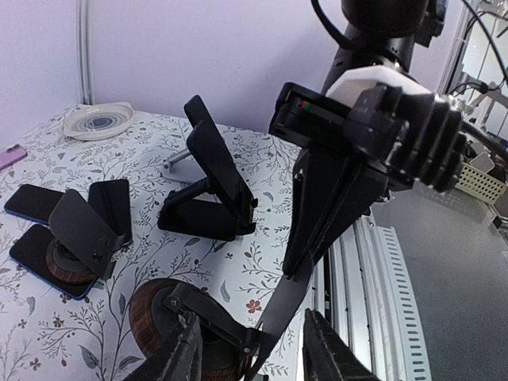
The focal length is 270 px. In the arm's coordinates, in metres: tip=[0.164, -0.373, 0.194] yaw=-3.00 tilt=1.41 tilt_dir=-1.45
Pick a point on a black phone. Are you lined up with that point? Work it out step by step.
Black phone: pixel (32, 202)
Spot straight below the gripper: (232, 376)
Error right in the image: about -0.337 m
Error up in the image: about 0.217 m
Image right, in the arm's axes = (cos(yaw), sin(yaw)) = (cos(-3.00), sin(-3.00)) = (-0.990, -0.141)
Image up, in the arm's axes = (-sin(yaw), cos(yaw)) = (0.141, -0.990)
Move = error right * image right + error up * image up = -0.337 * (-0.990, -0.141) + 0.217 * (0.141, -0.990) = (0.364, -0.167) m
Goal = tip + move = (0.164, -0.373) + (0.364, -0.167) = (0.528, -0.540) m
Distance to move = sqrt(0.364^2 + (-0.167)^2) = 0.400 m
Lined up (within 0.02 m)? 0.400 >= 0.02, so no
